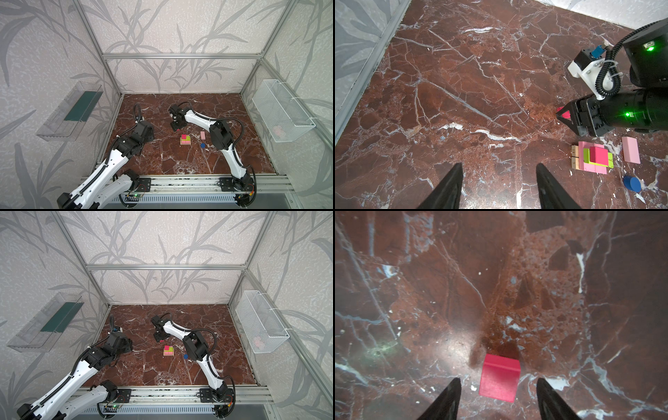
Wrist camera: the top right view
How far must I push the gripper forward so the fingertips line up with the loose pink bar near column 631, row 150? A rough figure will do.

16 cm

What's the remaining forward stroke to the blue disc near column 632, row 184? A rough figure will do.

11 cm

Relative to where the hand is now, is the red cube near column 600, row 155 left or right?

right

